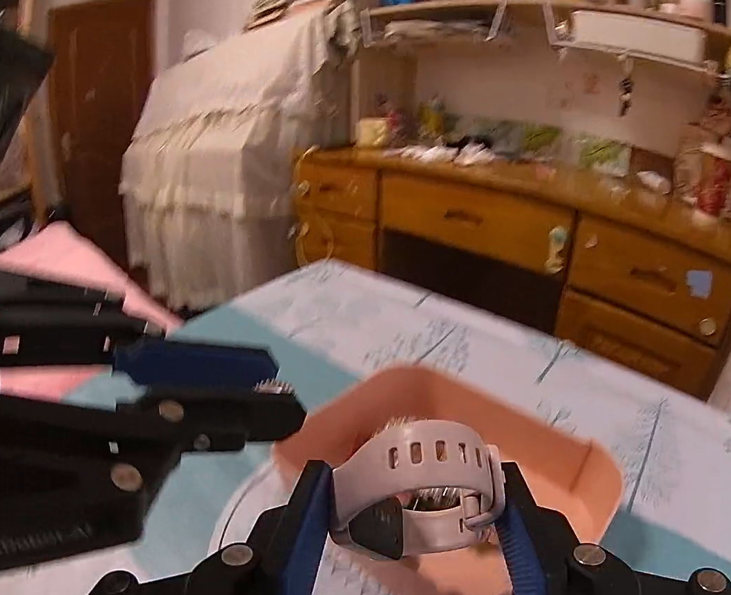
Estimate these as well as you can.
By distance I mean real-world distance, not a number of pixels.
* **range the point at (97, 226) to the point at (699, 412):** 355.7 cm
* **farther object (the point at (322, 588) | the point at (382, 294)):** The point at (382, 294)
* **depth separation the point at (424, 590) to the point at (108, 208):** 270.8 cm
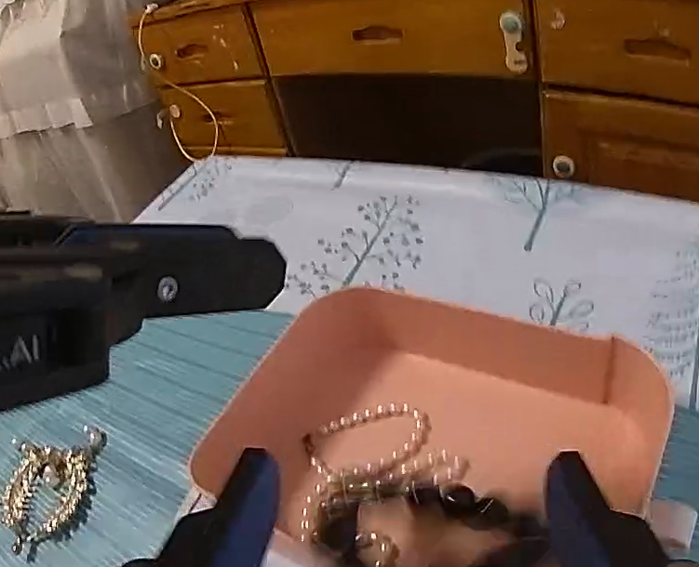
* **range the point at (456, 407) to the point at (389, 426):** 3.4 cm
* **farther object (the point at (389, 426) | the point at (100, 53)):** The point at (100, 53)
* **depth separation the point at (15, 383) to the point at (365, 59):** 79.8 cm
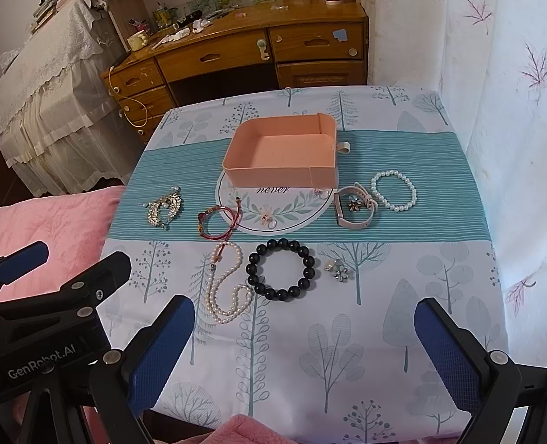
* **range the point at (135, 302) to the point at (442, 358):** 42.1 cm
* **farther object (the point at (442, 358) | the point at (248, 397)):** The point at (248, 397)
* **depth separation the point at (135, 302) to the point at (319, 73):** 53.6 cm
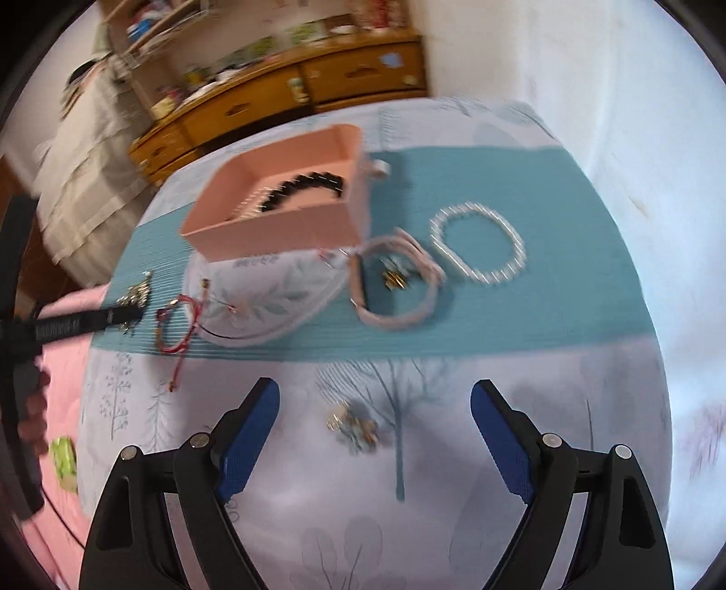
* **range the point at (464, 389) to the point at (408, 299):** 6.7 cm
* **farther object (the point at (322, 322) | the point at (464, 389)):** The point at (322, 322)
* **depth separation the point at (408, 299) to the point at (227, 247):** 3.9 cm
